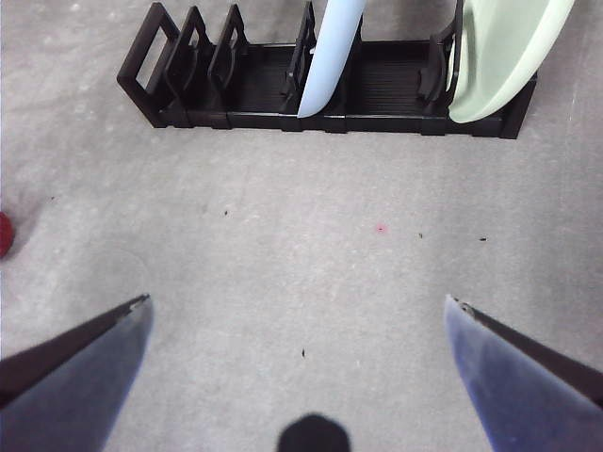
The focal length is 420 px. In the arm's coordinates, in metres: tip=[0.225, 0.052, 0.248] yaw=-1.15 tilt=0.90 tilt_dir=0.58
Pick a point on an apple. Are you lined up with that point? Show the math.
Apple: at (5, 234)
Spot straight below the gripper: (359, 401)
Offset right in the image ≈ -0.363 m
Offset up in the image ≈ 0.163 m
Image right, in the arm's axes = (cos(yaw), sin(yaw)) = (cos(-1.15), sin(-1.15)) = (0.408, -0.913)
Image up, in the arm's axes = (-sin(yaw), cos(yaw)) = (0.913, 0.408)
Move = offset right * image right + offset up * image up = -0.363 * (0.408, -0.913) + 0.163 * (0.913, 0.408) = (0.001, 0.398) m
Target = tip + move = (0.225, 0.052) + (0.001, 0.398) = (0.226, 0.450) m
Distance to move = sqrt(0.001^2 + 0.398^2) = 0.398 m
Lined up (within 0.02 m)? 0.398 >= 0.02, so no
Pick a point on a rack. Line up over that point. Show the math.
Rack: at (295, 121)
Spot straight below the gripper: (359, 401)
Offset right in the image ≈ -0.054 m
Offset up in the image ≈ 0.272 m
Image right, in the arm's axes = (cos(yaw), sin(yaw)) = (cos(-1.15), sin(-1.15)) = (0.408, -0.913)
Image up, in the arm's axes = (-sin(yaw), cos(yaw)) = (0.913, 0.408)
Move = offset right * image right + offset up * image up = -0.054 * (0.408, -0.913) + 0.272 * (0.913, 0.408) = (0.226, 0.160) m
Target = tip + move = (0.225, 0.052) + (0.226, 0.160) = (0.451, 0.212) m
Distance to move = sqrt(0.226^2 + 0.160^2) = 0.277 m
Lined up before moving (within 0.02 m)? 0.277 >= 0.02, so no
